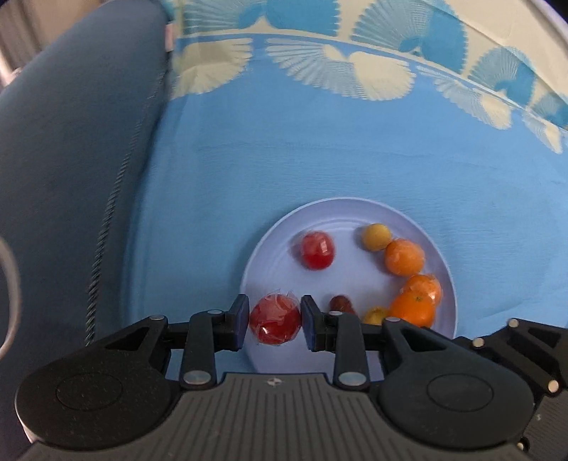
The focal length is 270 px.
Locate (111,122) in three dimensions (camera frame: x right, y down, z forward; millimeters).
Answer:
(-165, -115, 207)

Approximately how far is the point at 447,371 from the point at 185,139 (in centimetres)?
32.7

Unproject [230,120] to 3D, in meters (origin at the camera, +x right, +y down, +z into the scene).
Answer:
(-0.060, -0.150, 0.314)

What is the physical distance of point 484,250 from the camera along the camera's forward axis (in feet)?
0.820

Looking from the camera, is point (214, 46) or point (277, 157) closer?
point (277, 157)

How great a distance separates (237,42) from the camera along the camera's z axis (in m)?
0.356

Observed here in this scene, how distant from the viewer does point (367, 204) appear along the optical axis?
24.1cm

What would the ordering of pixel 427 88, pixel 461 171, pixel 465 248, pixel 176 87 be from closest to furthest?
1. pixel 465 248
2. pixel 461 171
3. pixel 176 87
4. pixel 427 88

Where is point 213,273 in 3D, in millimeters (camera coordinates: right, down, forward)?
(-56, 33, 228)

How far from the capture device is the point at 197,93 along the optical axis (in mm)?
339

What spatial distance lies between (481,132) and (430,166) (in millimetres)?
198

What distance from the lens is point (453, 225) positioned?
0.864ft

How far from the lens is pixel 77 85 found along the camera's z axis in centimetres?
16.1

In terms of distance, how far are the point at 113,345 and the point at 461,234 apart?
1.103 ft

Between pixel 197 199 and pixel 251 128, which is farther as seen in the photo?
pixel 251 128

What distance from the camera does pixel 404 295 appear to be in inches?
7.31

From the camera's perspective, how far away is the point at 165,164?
0.274 m

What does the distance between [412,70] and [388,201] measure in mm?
335

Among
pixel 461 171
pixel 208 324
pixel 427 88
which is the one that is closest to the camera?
pixel 208 324

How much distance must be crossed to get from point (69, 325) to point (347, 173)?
0.305 meters

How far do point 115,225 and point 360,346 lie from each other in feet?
0.765

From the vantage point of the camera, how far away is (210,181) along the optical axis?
0.889 feet

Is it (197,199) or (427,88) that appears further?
(427,88)
